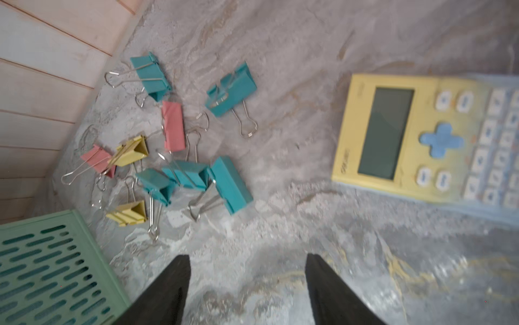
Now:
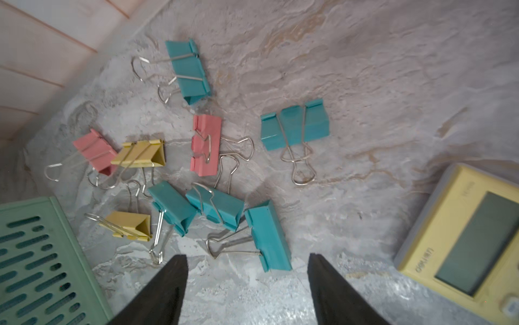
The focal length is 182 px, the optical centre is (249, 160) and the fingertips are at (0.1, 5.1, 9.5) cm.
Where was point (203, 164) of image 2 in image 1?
[172, 143]
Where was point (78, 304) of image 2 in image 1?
[99, 291]
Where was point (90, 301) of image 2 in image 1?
[110, 289]
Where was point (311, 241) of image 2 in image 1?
[266, 182]
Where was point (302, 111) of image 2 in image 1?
[233, 76]
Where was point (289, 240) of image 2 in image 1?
[249, 186]
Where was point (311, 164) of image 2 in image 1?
[252, 117]
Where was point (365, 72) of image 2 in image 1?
[273, 32]
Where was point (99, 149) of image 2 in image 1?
[100, 157]
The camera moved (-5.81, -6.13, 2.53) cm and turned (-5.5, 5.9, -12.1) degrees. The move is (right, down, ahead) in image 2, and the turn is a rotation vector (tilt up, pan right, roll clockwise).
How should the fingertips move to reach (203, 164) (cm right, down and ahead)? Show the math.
Same point in image 1: (172, 143)
Lens distortion: small
Corrected for the turn = (172, 143) rotated by (5.5, -5.9, 12.1) degrees = (155, 105)
Disparity in y = 105 − 164 = -59 px
Pixels from centre = 105 − 160 = -55 px
Depth = (focal length × move down − pixels from centre × move ahead) / disparity = (182 × (-6.13) − (-55) × 2.53) / (-59) = (-1115.66 − (-139.15)) / (-59) = -976.51 / (-59) = 16.6 cm
Right of the camera = (x − centre x) × depth / focal length = (203 − 249) × 16.6 / 182 = -4.2 cm
Down from the camera = (y − centre y) × depth / focal length = (164 − 160) × 16.6 / 182 = 0.4 cm
From the fingertips = (right, down, depth) − fingertips = (-4.2, 0.4, 16.6) − (0.1, 5.1, 9.5) = (-4.3, -4.7, 7.1) cm
Between the fingers? no
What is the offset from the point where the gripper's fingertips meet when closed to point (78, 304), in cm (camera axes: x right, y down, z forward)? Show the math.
Same point in image 1: (99, 291)
Lens distortion: small
Corrected for the turn = (99, 291) rotated by (5.5, -5.9, 12.1) degrees = (50, 241)
Disparity in y = 241 − 304 = -63 px
Pixels from centre = 241 − 160 = 81 px
Depth = (focal length × move down − pixels from centre × move ahead) / disparity = (182 × (-6.13) − 81 × 2.53) / (-63) = (-1115.66 − 204.93) / (-63) = -1320.59 / (-63) = 21.0 cm
Right of the camera ≈ -19.7 cm
Down from the camera ≈ 15.6 cm
From the fingertips = (right, down, depth) − fingertips = (-19.7, 15.6, 21.0) − (0.1, 5.1, 9.5) = (-19.8, 10.5, 11.5) cm
Between the fingers? no
